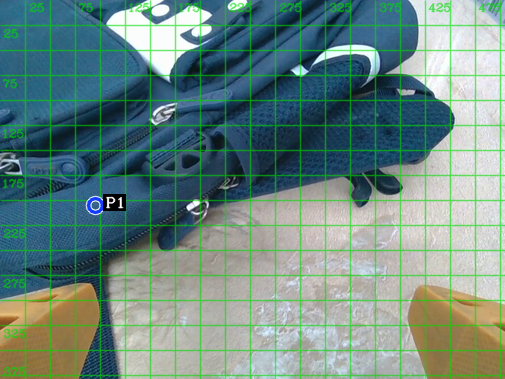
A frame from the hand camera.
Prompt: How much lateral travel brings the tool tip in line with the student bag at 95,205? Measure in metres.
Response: 0.066 meters to the left

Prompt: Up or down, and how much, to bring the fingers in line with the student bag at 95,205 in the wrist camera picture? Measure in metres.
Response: 0.008 meters up

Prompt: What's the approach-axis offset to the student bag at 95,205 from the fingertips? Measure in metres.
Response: approx. 0.043 meters

